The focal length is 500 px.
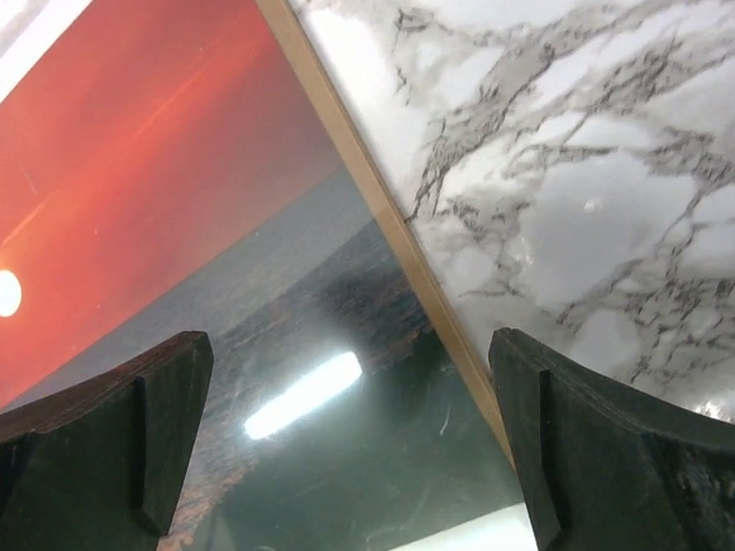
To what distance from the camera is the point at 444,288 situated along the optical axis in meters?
0.176

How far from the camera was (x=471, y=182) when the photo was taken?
17.1cm

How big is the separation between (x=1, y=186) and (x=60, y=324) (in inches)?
3.18

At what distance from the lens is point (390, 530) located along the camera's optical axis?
18.6 centimetres

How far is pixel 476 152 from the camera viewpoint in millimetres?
169

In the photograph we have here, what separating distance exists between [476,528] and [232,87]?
0.631ft

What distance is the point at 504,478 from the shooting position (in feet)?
0.557

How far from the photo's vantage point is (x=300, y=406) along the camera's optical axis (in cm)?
19.8

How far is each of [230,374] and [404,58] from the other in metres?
0.142

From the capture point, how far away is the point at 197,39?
0.676 feet

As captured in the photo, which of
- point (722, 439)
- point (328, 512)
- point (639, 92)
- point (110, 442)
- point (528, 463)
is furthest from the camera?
point (328, 512)

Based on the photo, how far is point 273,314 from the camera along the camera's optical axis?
0.657 ft

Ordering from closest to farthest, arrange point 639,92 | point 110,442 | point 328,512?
point 110,442
point 639,92
point 328,512

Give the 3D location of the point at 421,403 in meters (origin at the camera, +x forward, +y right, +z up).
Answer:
(0.179, 0.020, -0.046)

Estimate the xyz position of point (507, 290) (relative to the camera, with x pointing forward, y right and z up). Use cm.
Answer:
(16.8, 4.8, -0.5)

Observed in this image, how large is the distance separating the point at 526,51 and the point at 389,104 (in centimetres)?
4.9

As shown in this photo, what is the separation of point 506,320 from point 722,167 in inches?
3.07

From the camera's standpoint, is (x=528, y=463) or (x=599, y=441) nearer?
(x=599, y=441)

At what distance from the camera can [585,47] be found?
0.155 m

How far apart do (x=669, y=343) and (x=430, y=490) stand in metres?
0.095

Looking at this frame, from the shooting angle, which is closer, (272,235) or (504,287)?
(504,287)

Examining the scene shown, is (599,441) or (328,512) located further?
(328,512)

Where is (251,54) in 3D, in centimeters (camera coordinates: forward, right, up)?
(19.7, -4.6, 8.8)
